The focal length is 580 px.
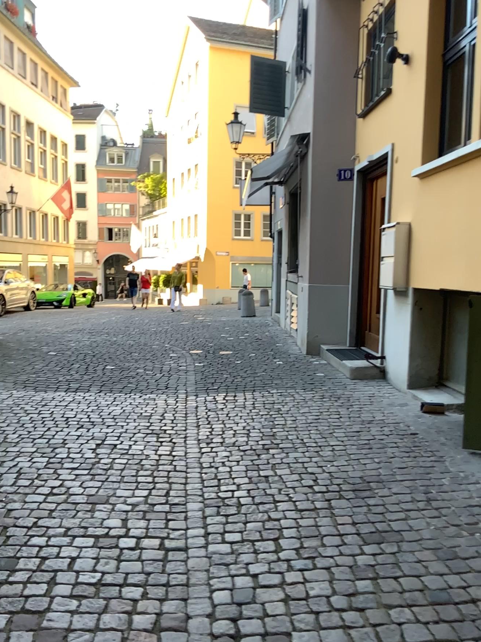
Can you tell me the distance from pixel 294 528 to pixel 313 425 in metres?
1.84

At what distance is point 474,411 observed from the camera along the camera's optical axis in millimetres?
3847

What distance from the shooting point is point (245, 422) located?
186 inches

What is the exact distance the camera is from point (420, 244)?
488cm

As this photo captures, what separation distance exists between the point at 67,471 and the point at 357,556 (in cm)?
182

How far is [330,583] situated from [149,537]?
875 mm

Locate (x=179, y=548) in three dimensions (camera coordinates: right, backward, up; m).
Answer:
(-0.27, -2.62, -1.02)

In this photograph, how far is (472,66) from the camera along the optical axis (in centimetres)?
419

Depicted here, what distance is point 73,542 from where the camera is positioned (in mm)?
2622

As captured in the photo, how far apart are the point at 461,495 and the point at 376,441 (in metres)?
1.02

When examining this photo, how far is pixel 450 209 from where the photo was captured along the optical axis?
14.7 ft

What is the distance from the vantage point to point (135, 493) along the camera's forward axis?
3.22 metres

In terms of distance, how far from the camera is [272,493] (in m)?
3.25

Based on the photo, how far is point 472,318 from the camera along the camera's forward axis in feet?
12.7

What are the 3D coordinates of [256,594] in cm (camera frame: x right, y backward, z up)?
(6, -226, -106)

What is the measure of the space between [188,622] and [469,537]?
1.38 metres

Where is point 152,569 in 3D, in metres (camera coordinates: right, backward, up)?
(-0.37, -2.42, -1.03)

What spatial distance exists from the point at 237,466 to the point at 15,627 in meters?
1.86
